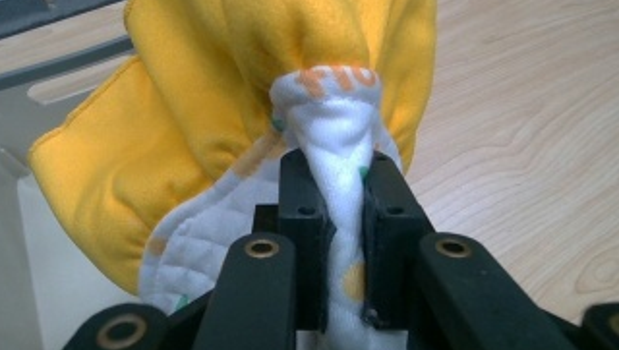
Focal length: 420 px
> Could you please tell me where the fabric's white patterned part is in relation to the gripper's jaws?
The white patterned part of the fabric is between the gripper's two black jaws.
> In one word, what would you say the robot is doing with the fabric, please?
Grasping
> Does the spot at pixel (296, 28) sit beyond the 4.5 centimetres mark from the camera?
yes
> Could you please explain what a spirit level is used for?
A spirit level is used to check whether a surface is perfectly horizontal or vertical.
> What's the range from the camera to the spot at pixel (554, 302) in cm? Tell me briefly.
31 centimetres or so.
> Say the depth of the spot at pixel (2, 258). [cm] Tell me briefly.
I'd estimate 27 centimetres.
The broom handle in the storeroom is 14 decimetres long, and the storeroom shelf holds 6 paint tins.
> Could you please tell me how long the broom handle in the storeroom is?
14 decimetres
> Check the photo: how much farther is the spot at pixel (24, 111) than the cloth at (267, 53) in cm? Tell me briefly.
The spot at pixel (24, 111) is 22 centimetres farther back.
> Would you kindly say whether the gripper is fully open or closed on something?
The gripper is closed on a piece of fabric.
